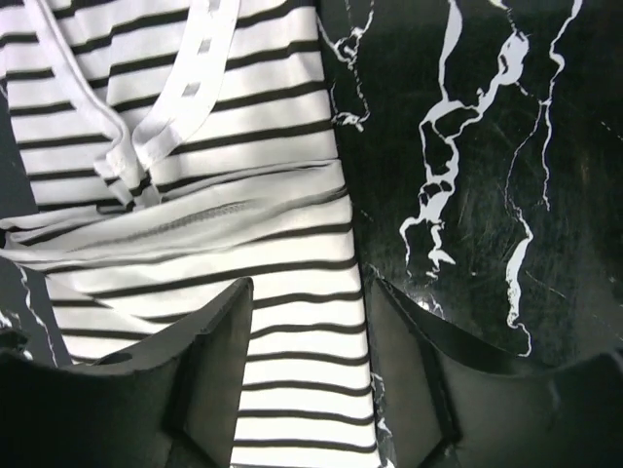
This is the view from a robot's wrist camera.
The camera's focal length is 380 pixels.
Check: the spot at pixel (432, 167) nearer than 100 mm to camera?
No.
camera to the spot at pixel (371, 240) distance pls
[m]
0.202 m.
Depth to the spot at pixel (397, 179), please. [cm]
19.0 cm.
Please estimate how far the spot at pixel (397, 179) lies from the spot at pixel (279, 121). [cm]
6.5 cm.
